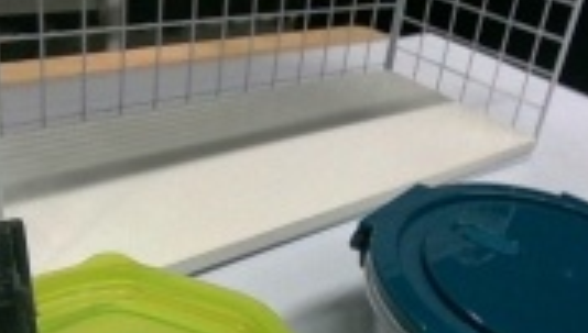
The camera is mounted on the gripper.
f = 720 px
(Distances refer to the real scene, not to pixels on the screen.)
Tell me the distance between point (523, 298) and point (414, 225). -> Approx. 2.2 inches
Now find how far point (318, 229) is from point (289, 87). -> Approx. 7.0 inches
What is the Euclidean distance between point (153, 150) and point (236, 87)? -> Approx. 6.0 inches
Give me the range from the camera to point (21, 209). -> Approx. 13.7 inches
